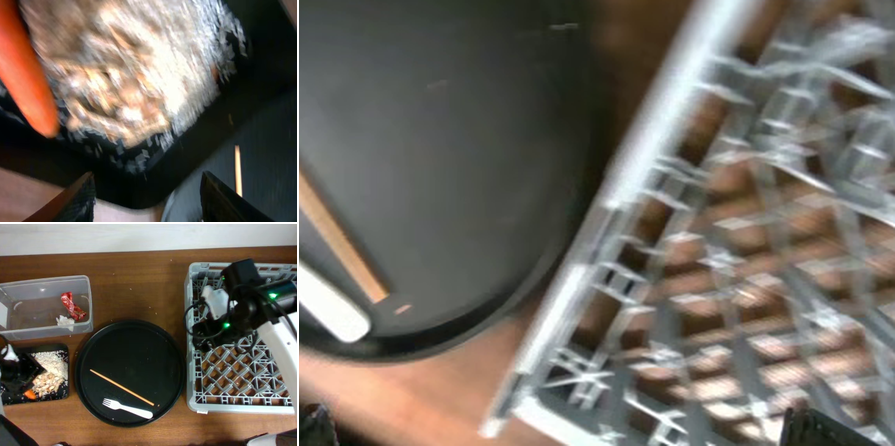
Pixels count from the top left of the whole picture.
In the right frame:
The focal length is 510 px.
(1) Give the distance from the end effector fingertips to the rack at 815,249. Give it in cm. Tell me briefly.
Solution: roughly 26.2 cm
